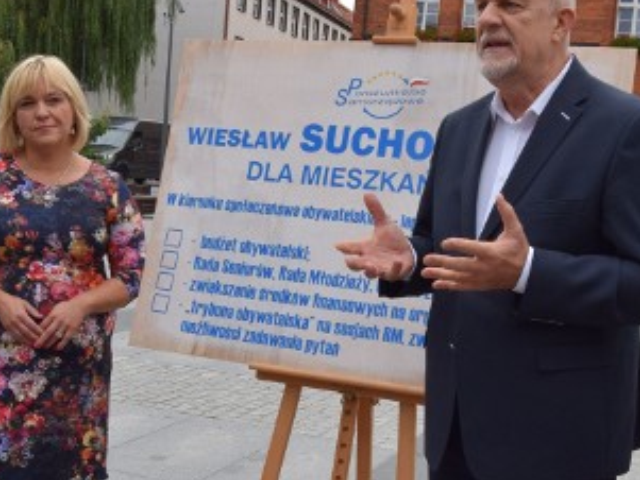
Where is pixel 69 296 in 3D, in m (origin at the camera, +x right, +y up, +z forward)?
(-0.75, -0.17, 3.30)

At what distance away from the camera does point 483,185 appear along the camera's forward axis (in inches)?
104

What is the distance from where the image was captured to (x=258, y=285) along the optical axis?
333 centimetres

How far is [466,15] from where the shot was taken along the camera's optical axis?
38.0m

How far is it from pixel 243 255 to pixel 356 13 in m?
37.0

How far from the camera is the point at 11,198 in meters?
3.31

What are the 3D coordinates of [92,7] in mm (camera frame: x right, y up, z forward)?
(-6052, 6189, 29538)

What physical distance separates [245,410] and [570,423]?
4.82m

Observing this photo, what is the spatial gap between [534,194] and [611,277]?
274mm

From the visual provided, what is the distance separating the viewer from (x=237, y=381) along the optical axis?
7952mm

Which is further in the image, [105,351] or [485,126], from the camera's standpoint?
[105,351]

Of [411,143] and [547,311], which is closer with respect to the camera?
[547,311]

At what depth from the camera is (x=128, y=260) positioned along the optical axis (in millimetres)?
3461

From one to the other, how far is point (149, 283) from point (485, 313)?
53.8 inches

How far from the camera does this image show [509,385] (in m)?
2.42

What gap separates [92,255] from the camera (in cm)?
339

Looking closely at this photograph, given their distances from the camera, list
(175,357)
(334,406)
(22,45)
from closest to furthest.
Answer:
(334,406)
(175,357)
(22,45)

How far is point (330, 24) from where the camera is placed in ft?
231

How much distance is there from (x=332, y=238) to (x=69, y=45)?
28.2m

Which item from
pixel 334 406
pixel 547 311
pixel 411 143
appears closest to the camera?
pixel 547 311

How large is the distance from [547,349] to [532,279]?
239 millimetres

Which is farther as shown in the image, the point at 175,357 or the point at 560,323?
the point at 175,357

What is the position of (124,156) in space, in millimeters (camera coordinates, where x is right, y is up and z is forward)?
(-5276, 2262, 29887)
